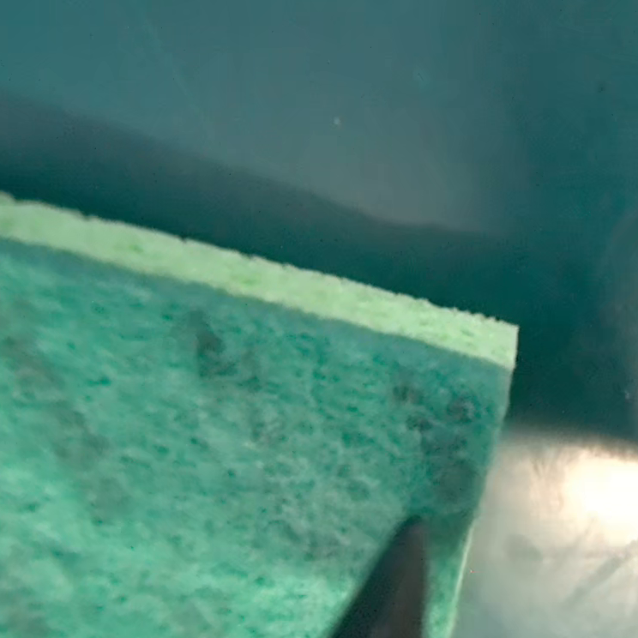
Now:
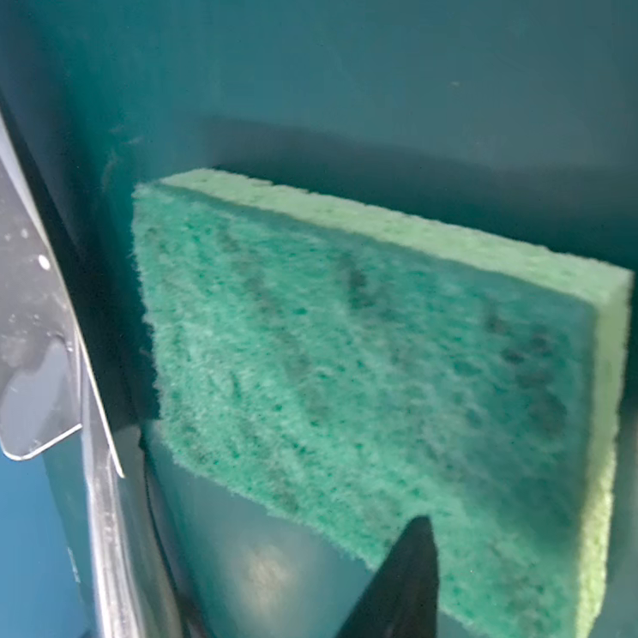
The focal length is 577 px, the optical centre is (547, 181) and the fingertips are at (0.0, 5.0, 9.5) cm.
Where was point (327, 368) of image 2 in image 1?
[137, 450]
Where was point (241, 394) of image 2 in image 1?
out of view
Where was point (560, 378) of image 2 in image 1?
[475, 443]
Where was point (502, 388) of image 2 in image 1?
[402, 456]
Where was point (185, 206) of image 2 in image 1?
out of view
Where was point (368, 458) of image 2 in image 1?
[189, 552]
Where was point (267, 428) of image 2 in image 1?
[4, 537]
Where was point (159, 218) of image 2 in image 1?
out of view
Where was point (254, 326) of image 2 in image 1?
[1, 402]
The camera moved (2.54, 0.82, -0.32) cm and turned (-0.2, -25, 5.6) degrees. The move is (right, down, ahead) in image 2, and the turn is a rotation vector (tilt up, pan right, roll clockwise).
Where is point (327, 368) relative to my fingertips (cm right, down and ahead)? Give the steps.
Match in image 1: (137, 450)
Lens distortion: small
Without the rotation = (137, 450) rotated by (0.2, 25, -5.6) degrees = (463, 425)
Disparity in x = 463 - 327 = 136 px
Pixels from centre = 463 - 547 = -84 px
Depth = (focal length * move right - pixels from centre * move ahead) / disparity = (577 * 2.54 - (-84) * (-0.32)) / 136 = (1465.58 - 26.88) / 136 = 1438.7 / 136 = 10.6 cm
Right of the camera ~ -4.1 cm
Down from the camera ~ 3.2 cm
Offset = (right, down, depth) - fingertips = (-4.1, 3.2, 10.6) - (0.0, 5.0, 9.5) = (-4.1, -1.8, 1.1) cm
Between the fingers? no
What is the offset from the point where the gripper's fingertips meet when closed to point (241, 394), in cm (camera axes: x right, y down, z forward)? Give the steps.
Match in image 1: out of view, so can't triangulate
Estimated depth ~ 12.8 cm
Right of the camera ~ -6.8 cm
Down from the camera ~ 4.4 cm
Offset = (right, down, depth) - fingertips = (-6.8, 4.4, 12.8) - (0.0, 5.0, 9.5) = (-6.8, -0.6, 3.3) cm
Between the fingers? no
